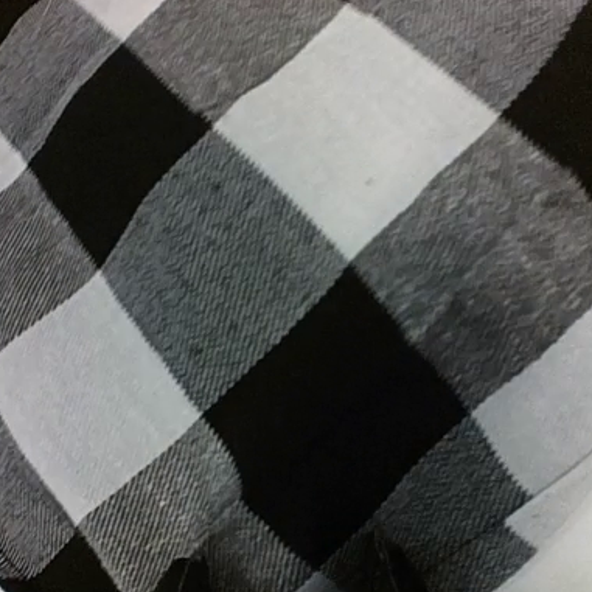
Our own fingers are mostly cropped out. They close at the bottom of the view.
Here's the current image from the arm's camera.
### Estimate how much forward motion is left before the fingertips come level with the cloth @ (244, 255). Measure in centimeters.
Approximately 3.7 cm.

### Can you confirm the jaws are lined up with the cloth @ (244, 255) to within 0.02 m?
no

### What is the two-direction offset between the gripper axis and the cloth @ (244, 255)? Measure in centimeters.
Left: 0.7 cm, then up: 5.1 cm.

